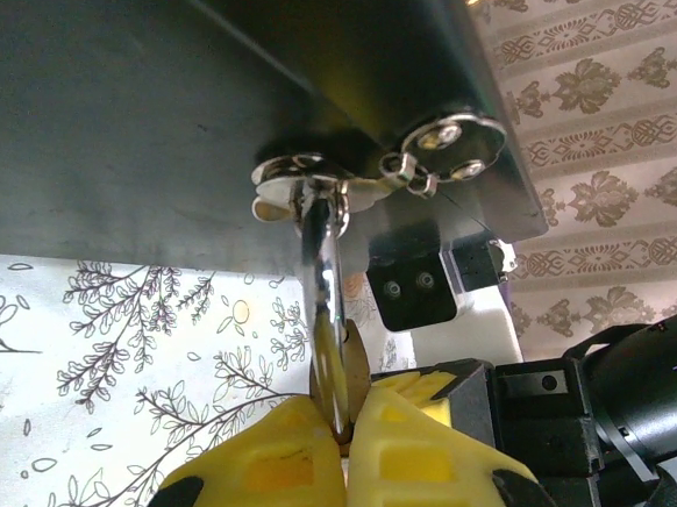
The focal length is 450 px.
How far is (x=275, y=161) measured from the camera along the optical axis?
72 mm

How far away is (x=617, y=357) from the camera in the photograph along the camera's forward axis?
22.6 cm

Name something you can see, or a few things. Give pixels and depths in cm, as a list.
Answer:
- black carrier block [411,291]: 21.2 cm

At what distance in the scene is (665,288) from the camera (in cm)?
51.9

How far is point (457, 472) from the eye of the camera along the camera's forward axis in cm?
6.3

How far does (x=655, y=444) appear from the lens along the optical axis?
20.7 cm

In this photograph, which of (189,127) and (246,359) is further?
(246,359)

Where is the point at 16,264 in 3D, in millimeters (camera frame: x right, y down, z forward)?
(-73, 2, 101)

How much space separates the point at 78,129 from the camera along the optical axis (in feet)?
0.195

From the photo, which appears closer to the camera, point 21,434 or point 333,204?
point 333,204

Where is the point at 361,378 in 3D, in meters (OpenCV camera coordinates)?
(0.005, 0.025, 0.090)

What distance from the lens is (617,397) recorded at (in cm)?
21.6

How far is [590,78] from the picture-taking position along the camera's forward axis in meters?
0.553

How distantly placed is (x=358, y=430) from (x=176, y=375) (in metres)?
0.083

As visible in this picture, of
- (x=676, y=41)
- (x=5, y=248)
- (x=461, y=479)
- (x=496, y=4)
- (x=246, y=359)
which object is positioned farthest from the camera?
(x=496, y=4)

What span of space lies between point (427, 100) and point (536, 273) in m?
0.576

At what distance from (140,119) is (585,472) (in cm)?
18.1

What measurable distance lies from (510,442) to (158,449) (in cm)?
13.1
